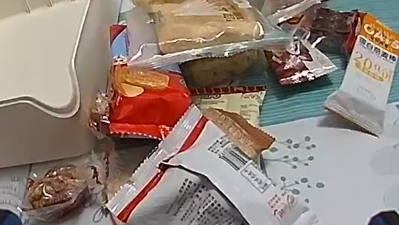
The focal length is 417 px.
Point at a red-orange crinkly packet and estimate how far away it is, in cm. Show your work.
Pixel: (149, 105)
Opposite edges: (109, 97), (189, 107)
Span in the image = sqrt((189 - 109)^2 + (107 - 97)^2) = 81 px
Real span: about 5.8 cm
Distance from the camera = focal length * real span / span in the image = 417 * 5.8 / 81 = 29.9 cm
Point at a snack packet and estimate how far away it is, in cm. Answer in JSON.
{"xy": [366, 74], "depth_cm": 32.4}
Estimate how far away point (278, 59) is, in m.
0.38
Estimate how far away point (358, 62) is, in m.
0.33
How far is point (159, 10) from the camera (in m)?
0.39
